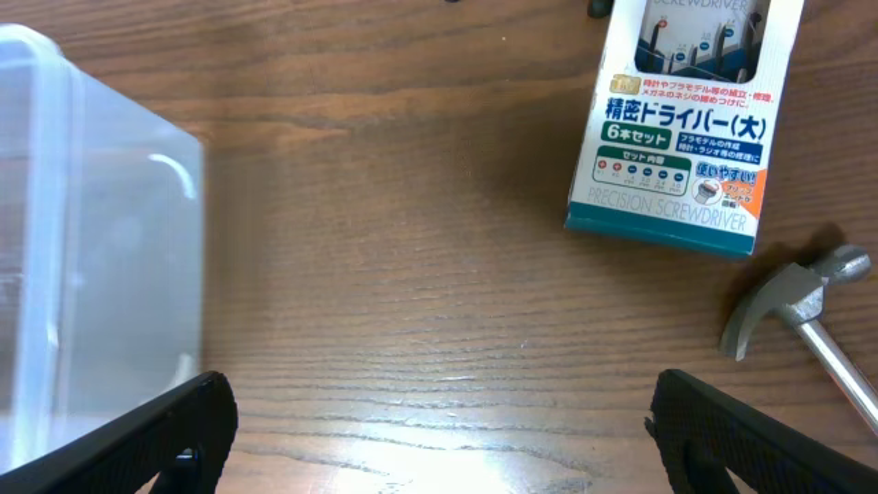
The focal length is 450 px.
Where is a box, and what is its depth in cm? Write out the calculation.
Pixel: (672, 169)
Edges: (593, 95), (773, 132)
Span in the image = sqrt((773 - 593)**2 + (132 - 95)**2) = 184 px
Real span ~ 7.4 cm
Depth = focal length * real span / span in the image = 450 * 7.4 / 184 = 18.1 cm
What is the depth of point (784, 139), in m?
0.203
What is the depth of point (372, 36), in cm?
24.8
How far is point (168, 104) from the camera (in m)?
0.269
